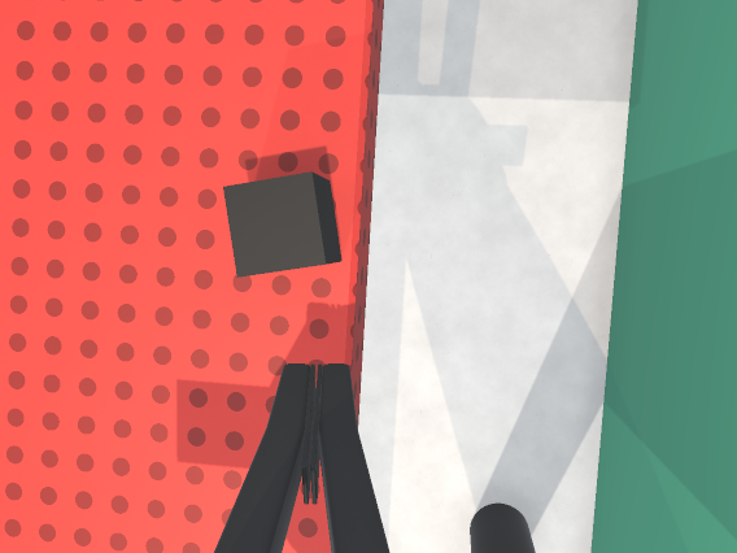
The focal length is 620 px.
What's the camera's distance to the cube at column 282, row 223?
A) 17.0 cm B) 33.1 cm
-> A
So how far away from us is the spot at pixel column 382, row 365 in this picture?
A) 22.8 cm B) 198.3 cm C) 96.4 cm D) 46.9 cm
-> C
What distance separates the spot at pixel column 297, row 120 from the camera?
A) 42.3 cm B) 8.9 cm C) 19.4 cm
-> C
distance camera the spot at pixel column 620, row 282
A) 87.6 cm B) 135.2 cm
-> A
